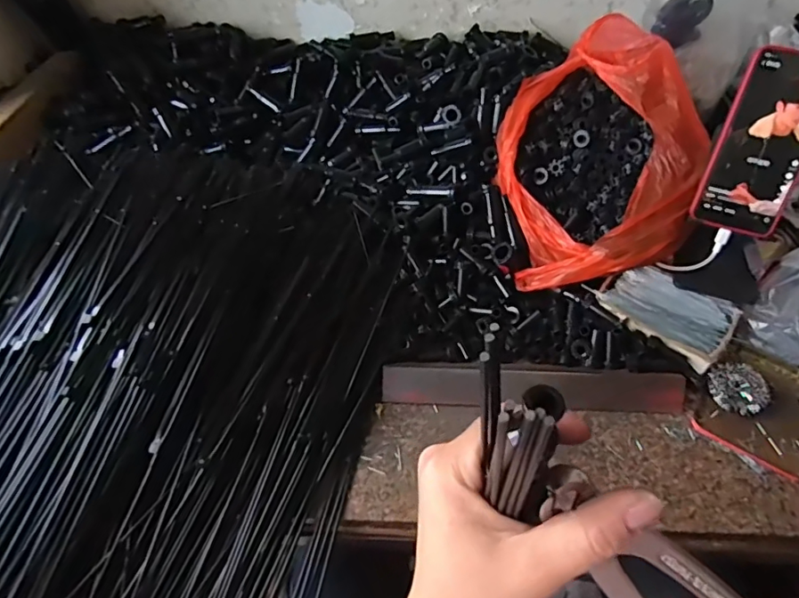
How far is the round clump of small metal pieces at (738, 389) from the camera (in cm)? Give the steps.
Edge pixels: (706, 389), (771, 389)
Physical span: about 6.2 cm
Span in pixels = 771 - 706 = 65 px
Focal length: about 510 px
Distance = focal length * physical span / span in pixels = 510 * 6.2 / 65 = 48.6 cm
